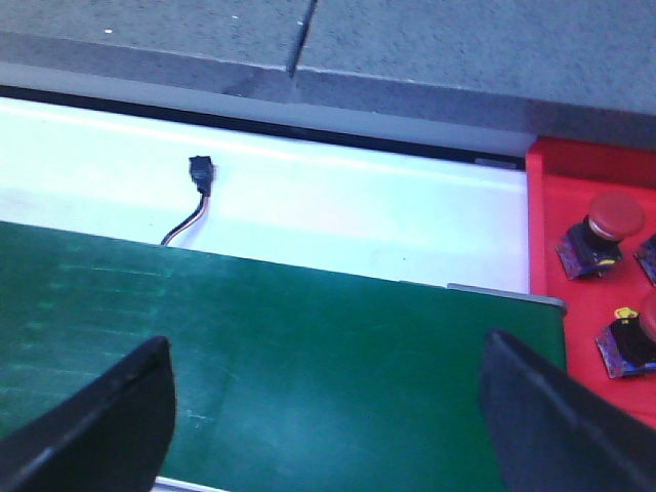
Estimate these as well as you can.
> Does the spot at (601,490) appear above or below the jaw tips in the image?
below
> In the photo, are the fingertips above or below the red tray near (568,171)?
below
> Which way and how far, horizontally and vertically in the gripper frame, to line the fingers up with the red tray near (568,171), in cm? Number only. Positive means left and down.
[-21.8, 3.9]
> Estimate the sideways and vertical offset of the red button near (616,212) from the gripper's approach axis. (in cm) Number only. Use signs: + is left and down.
[-20.2, 4.1]
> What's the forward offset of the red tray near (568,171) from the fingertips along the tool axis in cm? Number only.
36.2
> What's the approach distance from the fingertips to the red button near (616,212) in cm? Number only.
24.7
